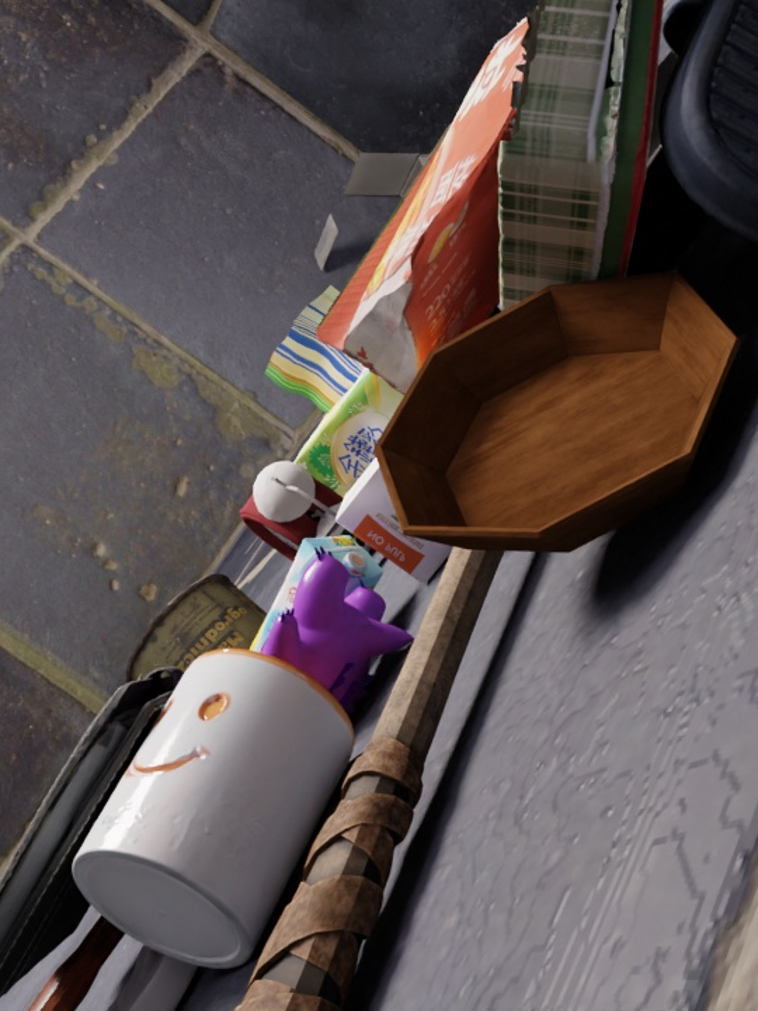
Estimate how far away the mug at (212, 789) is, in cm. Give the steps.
Edges: (298, 671), (145, 946)
Physical span ≈ 13.2 cm
Span in pixels = √((298 - 145)² + (946 - 671)²) = 315 px
Focal length ≈ 1290 px
Depth = focal length × physical span / span in pixels = 1290 × 13.2 / 315 = 54.1 cm
